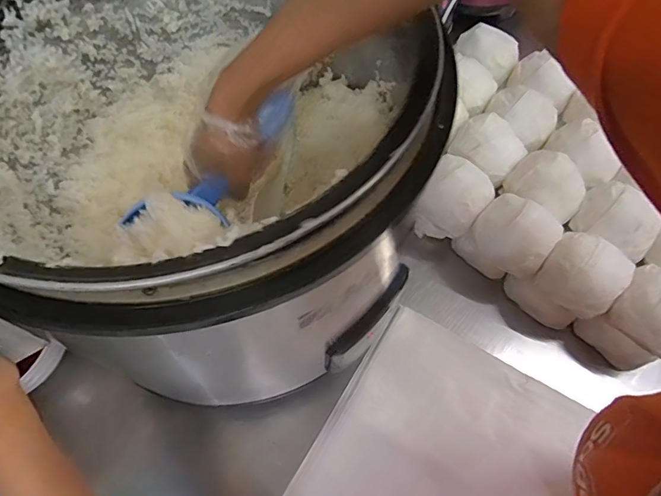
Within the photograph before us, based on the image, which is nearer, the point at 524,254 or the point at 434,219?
the point at 524,254

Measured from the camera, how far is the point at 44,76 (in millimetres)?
385

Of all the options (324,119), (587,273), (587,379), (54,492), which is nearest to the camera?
(54,492)

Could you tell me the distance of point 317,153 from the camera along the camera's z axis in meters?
0.401

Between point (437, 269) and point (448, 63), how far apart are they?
308mm

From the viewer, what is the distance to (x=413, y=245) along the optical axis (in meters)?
0.576

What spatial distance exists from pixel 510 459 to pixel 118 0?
58.3 centimetres

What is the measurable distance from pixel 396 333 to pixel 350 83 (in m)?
0.274

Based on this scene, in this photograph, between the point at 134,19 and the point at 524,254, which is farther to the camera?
the point at 524,254

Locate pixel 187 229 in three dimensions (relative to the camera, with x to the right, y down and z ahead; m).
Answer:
(-0.107, -0.014, 0.328)

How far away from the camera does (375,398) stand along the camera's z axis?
0.468 metres

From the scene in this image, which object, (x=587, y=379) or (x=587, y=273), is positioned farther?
(x=587, y=379)

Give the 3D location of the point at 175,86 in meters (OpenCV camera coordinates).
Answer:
(-0.169, -0.177, 0.482)

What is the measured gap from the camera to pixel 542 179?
494 mm

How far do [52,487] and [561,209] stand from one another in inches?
20.30

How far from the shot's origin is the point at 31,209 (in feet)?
1.269

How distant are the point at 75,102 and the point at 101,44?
0.061m

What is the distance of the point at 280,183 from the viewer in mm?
423

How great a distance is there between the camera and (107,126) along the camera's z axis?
0.463 m

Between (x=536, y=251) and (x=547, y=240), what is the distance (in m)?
0.017

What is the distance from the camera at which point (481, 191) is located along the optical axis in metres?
0.496

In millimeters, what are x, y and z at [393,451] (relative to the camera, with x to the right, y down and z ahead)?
(64, 207, 448)

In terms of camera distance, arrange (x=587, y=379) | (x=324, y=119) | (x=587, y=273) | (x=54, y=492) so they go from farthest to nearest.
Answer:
1. (x=587, y=379)
2. (x=587, y=273)
3. (x=324, y=119)
4. (x=54, y=492)
